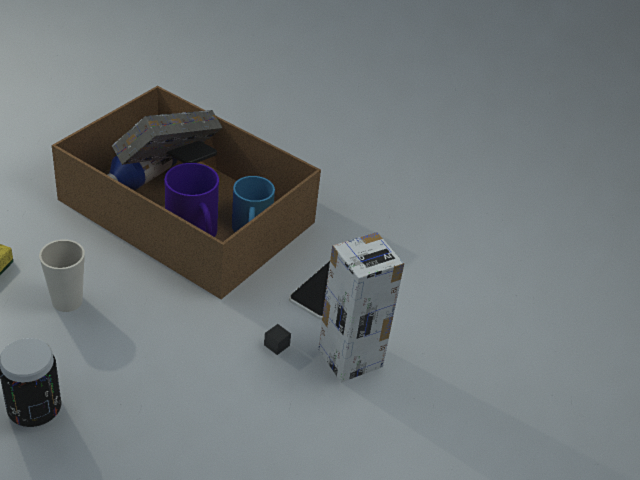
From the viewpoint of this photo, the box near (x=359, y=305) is 1.34 m away.
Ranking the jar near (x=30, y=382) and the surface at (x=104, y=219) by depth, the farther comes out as the surface at (x=104, y=219).
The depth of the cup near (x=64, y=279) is 1.44 m.
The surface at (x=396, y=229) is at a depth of 1.72 m.
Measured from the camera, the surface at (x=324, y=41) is 2.20 m away.
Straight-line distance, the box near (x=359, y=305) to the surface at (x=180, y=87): 0.86 m.
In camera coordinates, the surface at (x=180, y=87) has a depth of 2.00 m.
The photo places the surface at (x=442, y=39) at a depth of 2.26 m.
